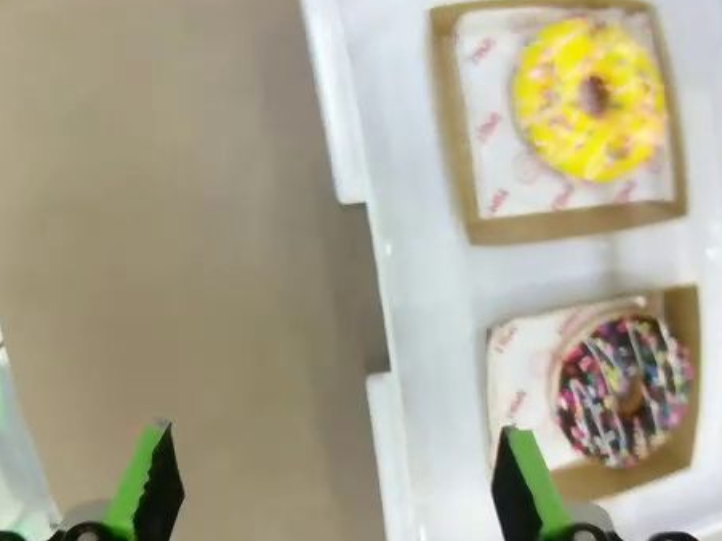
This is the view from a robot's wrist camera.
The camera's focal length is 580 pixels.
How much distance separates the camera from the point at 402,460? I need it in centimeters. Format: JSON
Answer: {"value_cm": 33.5}
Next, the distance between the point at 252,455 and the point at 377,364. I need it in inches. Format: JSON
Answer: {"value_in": 4.0}
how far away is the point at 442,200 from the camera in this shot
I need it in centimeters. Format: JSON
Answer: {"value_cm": 32.8}
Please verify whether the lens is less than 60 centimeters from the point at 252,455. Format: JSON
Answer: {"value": true}
